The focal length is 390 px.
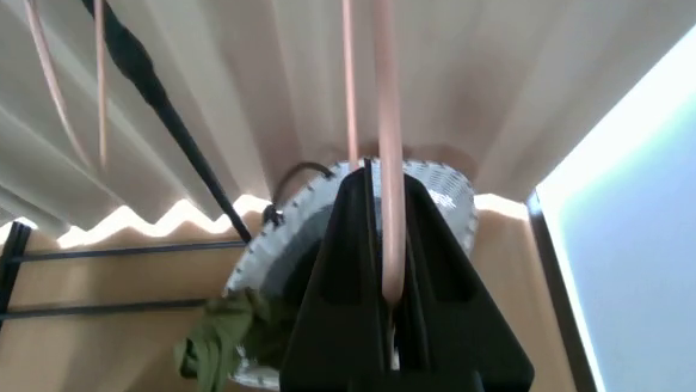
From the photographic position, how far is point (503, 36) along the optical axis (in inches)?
25.26

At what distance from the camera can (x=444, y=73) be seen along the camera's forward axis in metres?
0.712

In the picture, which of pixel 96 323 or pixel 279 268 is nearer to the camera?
pixel 279 268

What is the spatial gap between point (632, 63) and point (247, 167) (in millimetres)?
857

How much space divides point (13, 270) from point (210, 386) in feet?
3.101

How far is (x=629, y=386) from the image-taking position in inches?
32.93

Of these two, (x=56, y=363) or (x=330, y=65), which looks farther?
(x=56, y=363)

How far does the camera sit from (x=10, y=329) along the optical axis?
1061 millimetres

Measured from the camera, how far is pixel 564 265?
1.071 meters

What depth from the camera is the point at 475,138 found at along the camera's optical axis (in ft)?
3.001

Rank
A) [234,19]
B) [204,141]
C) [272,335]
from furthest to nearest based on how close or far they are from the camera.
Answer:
[204,141] > [272,335] > [234,19]

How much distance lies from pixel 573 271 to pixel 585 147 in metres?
0.335

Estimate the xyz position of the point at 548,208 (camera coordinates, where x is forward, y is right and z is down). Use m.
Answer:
(1.135, 0.597, 0.038)

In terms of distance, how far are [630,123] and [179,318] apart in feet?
3.992

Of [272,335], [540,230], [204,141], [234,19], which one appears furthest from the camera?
[540,230]

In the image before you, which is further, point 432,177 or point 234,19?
point 432,177

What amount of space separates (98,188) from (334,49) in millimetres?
803

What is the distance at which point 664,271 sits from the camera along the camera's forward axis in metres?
0.744

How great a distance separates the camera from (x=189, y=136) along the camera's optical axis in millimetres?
541

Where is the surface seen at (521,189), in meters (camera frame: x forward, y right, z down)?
(1.169, 0.530, -0.020)

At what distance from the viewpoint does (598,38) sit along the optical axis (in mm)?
661

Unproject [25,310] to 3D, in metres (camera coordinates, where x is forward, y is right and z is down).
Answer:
(1.084, -0.906, 0.321)

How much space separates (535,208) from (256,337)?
94.0 cm
